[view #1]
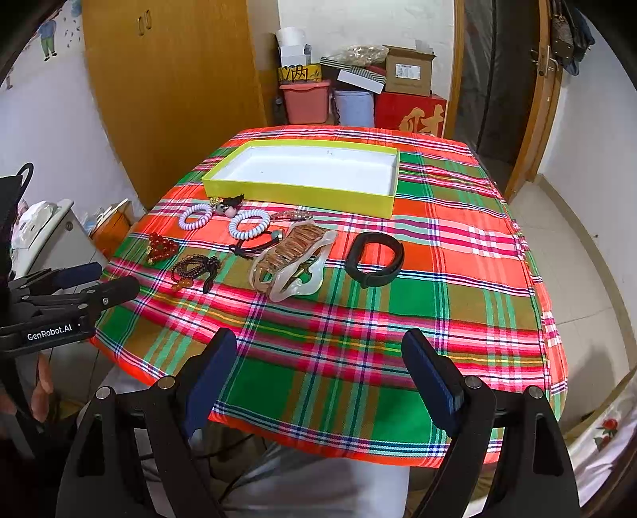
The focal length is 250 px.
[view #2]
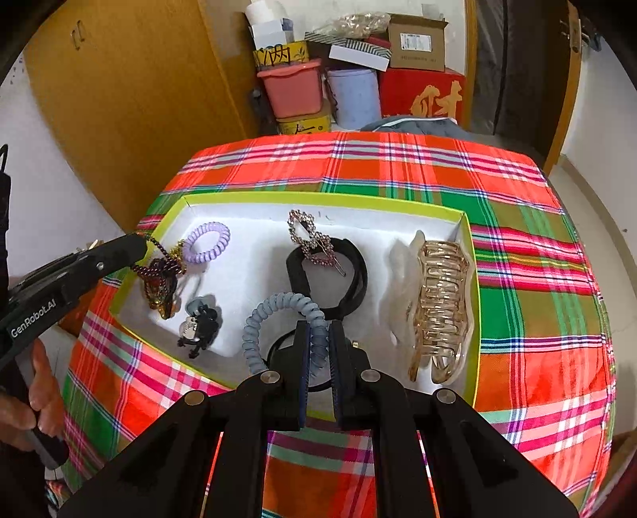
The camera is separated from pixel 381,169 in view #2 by 25.2 cm.
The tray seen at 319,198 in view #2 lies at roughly 19.5 cm from the camera.
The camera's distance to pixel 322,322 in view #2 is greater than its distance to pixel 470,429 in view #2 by 7.4 cm.
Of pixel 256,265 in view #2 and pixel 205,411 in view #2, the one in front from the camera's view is pixel 205,411 in view #2.
